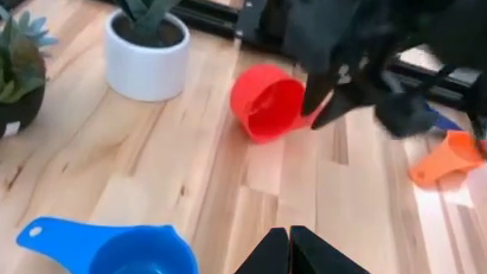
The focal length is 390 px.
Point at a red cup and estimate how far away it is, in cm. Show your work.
Pixel: (268, 91)
Edge pixels: (255, 67), (282, 134)
Span in the image = sqrt((282 - 255)^2 + (134 - 67)^2) = 72 px
Physical span: about 8.8 cm
Distance = focal length * physical span / span in the image = 390 * 8.8 / 72 = 47.7 cm
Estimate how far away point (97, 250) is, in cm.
28.2
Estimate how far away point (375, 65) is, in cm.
30.7
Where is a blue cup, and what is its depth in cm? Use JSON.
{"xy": [132, 266], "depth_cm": 32.0}
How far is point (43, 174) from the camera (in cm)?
36.7
